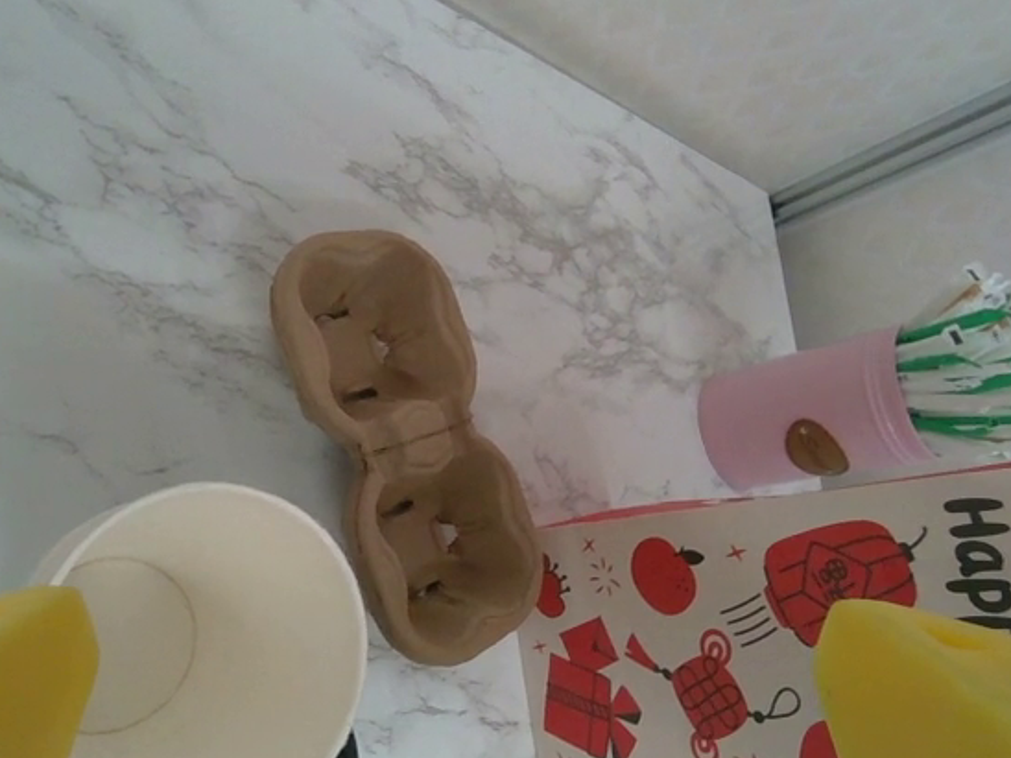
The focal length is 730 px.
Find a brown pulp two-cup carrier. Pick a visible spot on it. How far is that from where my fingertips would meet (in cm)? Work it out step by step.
Where the fingertips would meet: pixel (456, 631), depth ~ 9.5 cm
Brown pulp two-cup carrier: pixel (371, 331), depth ~ 40.0 cm
Forward = object depth - fingertip depth = 40.0 - 9.5 = 30.5 cm
Right of the fingertips ~ -4.4 cm
Down from the fingertips ~ -7.1 cm
Distance = sqrt(forward**2 + right**2 + down**2) = sqrt(30.5**2 + (-4.4)**2 + (-7.1)**2) = 31.6 cm
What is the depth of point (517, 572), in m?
0.382
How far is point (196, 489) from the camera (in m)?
0.187
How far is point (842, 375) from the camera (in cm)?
52.6
